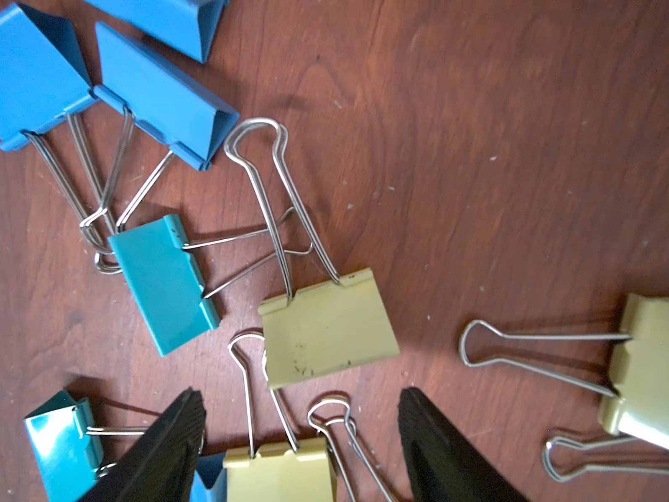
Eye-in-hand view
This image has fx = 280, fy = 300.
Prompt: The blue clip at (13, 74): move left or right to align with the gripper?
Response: right

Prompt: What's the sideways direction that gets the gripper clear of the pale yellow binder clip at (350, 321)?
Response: left

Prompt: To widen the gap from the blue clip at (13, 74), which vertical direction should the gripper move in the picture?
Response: down

